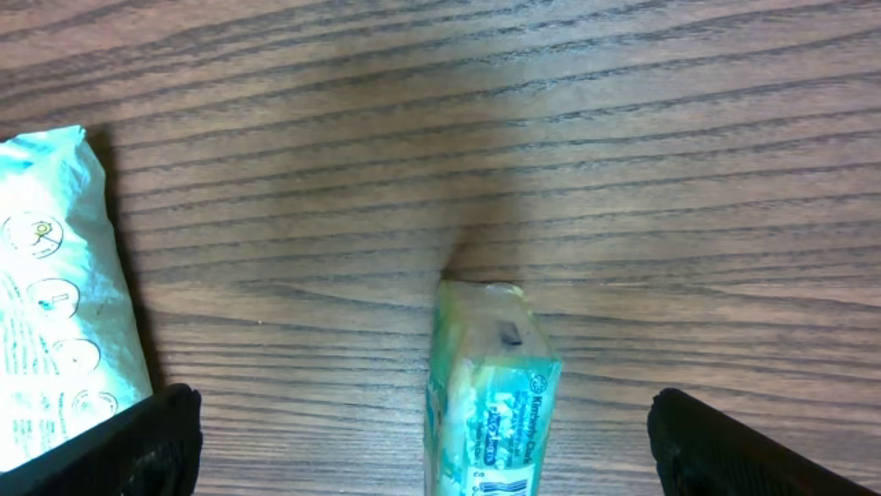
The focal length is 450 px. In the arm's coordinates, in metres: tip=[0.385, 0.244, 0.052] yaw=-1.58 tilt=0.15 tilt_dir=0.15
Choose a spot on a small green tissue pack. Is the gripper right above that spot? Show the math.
Small green tissue pack: at (489, 400)
Spot straight below the gripper: (436, 402)
Gap right in the picture ~ 0.011 m
Gap up in the picture ~ 0.004 m
Picture right, in the arm's axes = (cos(yaw), sin(yaw)) = (cos(-1.58), sin(-1.58)) = (-0.009, -1.000)
Picture up, in the arm's axes = (-sin(yaw), cos(yaw)) = (1.000, -0.009)
Move = gap right * picture right + gap up * picture up = 0.011 * (-0.009, -1.000) + 0.004 * (1.000, -0.009) = (0.004, -0.011) m
Target = tip + move = (0.385, 0.244) + (0.004, -0.011) = (0.389, 0.233) m
Length of the move = sqrt(0.004**2 + (-0.011)**2) = 0.012 m
Lined up (within 0.02 m)? 0.012 < 0.02, so yes
